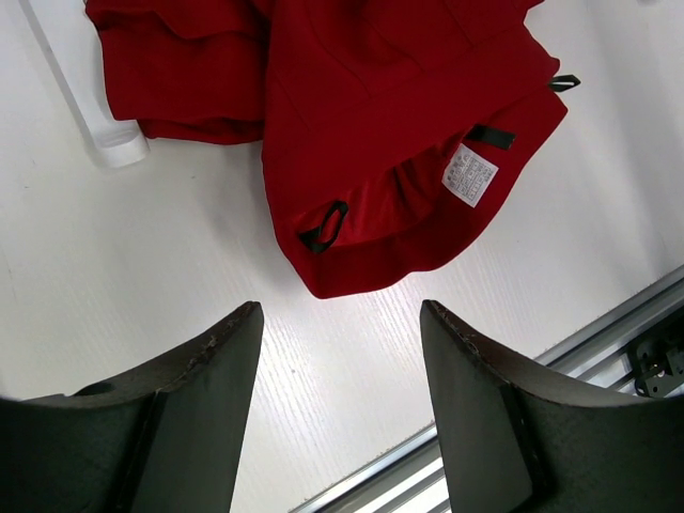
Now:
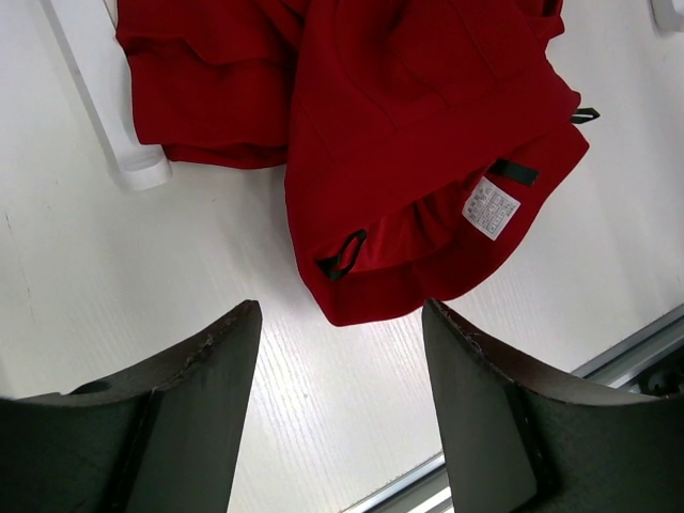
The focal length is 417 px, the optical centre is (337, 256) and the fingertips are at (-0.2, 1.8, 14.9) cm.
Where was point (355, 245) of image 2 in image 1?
[337, 218]
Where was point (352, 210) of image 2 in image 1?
[328, 178]
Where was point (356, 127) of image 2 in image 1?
[330, 95]
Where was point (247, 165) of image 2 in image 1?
[225, 140]
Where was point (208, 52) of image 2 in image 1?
[182, 26]
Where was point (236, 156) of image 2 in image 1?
[213, 131]
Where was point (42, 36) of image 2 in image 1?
[10, 13]
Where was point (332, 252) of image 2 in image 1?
[313, 225]
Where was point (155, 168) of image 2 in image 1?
[132, 144]
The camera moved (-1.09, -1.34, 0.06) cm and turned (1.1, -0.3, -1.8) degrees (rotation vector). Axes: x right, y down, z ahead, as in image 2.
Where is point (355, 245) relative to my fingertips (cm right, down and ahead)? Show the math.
In image 1: (337, 218)
Lens distortion: small
Corrected for the turn = (337, 218) rotated by (-1.1, 0.3, 1.8) degrees = (340, 226)
Parallax in y = 226 − 245 = -19 px
Pixels from centre = 226 − 256 = -30 px
Depth = (focal length × move down − pixels from centre × move ahead) ÷ parallax = (417 × (-1.34) − (-30) × 0.06) ÷ (-19) = (-558.78 − (-1.8)) ÷ (-19) = -556.98 ÷ (-19) = 29.3 cm
Right of the camera = (x − centre x) × depth ÷ focal length = (355 − 337) × 29.3 ÷ 417 = 1.3 cm
Down from the camera = (y − centre y) × depth ÷ focal length = (245 − 256) × 29.3 ÷ 417 = -0.8 cm
Offset = (right, down, depth) − fingertips = (1.3, -0.8, 29.3) − (-0.2, 1.8, 14.9) = (1.5, -2.6, 14.4) cm
Between the fingers? no
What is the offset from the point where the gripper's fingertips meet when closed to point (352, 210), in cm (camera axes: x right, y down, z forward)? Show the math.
In image 1: (328, 178)
Lens distortion: small
Corrected for the turn = (328, 178) rotated by (-1.1, 0.3, 1.8) degrees = (333, 186)
Parallax in y = 186 − 210 = -24 px
Pixels from centre = 186 − 256 = -70 px
Depth = (focal length × move down − pixels from centre × move ahead) ÷ parallax = (417 × (-1.34) − (-70) × 0.06) ÷ (-24) = (-558.78 − (-4.2)) ÷ (-24) = -554.58 ÷ (-24) = 23.1 cm
Right of the camera = (x − centre x) × depth ÷ focal length = (352 − 337) × 23.1 ÷ 417 = 0.8 cm
Down from the camera = (y − centre y) × depth ÷ focal length = (210 − 256) × 23.1 ÷ 417 = -2.5 cm
Offset = (right, down, depth) − fingertips = (0.8, -2.5, 23.1) − (-0.2, 1.8, 14.9) = (1.0, -4.3, 8.2) cm
Between the fingers? no
